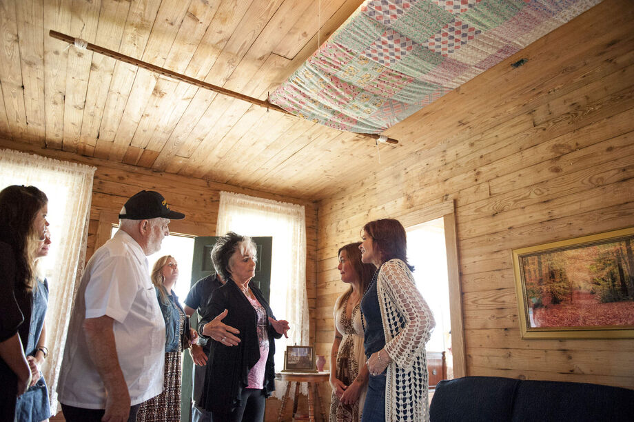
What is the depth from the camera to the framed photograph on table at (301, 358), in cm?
402.3
